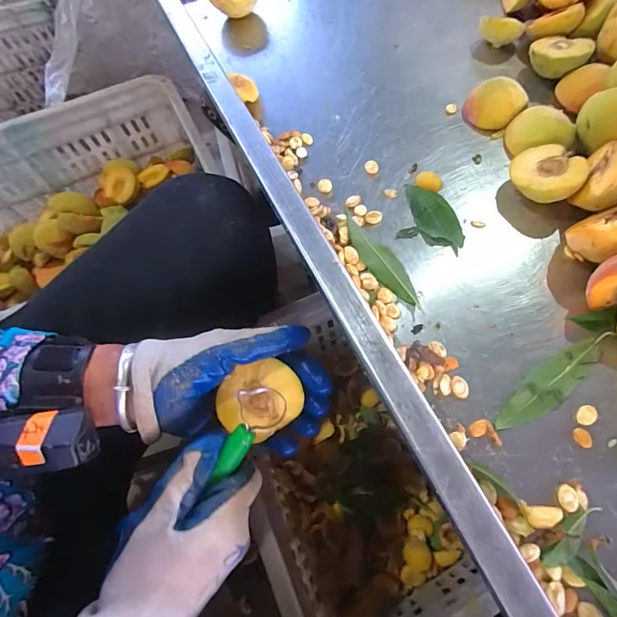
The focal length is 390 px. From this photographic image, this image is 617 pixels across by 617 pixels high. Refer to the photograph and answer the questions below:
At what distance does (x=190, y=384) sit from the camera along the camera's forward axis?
29.5 cm

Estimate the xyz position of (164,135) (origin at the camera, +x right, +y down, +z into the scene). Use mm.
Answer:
(-253, -319, 766)

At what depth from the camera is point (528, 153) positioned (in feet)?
1.13

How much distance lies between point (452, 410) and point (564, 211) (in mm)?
217

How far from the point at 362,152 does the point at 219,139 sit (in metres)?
0.31

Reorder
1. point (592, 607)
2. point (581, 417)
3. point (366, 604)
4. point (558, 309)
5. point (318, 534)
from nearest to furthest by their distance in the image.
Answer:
point (592, 607), point (581, 417), point (558, 309), point (366, 604), point (318, 534)

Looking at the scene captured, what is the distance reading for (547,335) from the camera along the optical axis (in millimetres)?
292

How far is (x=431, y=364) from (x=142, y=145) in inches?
27.71

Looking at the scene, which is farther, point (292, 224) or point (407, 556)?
point (407, 556)

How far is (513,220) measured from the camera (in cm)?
34.5

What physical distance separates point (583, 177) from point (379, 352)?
24.1cm

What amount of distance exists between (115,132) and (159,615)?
0.73 m

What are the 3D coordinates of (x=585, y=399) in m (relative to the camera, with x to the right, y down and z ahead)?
(0.207, 0.068, 0.265)

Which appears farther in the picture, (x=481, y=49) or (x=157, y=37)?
(x=157, y=37)

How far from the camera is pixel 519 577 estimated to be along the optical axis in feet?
0.63

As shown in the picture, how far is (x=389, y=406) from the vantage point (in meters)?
0.24

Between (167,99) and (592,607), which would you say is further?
(167,99)

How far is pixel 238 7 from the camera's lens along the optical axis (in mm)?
511

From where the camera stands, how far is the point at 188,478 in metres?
0.27

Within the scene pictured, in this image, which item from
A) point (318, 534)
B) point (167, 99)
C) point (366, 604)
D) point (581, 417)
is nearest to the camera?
point (581, 417)

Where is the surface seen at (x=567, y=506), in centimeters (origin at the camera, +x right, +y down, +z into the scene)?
(17.2, 13.1, 23.9)

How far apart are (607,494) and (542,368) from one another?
9.2 cm

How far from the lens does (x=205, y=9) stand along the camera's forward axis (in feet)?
1.72
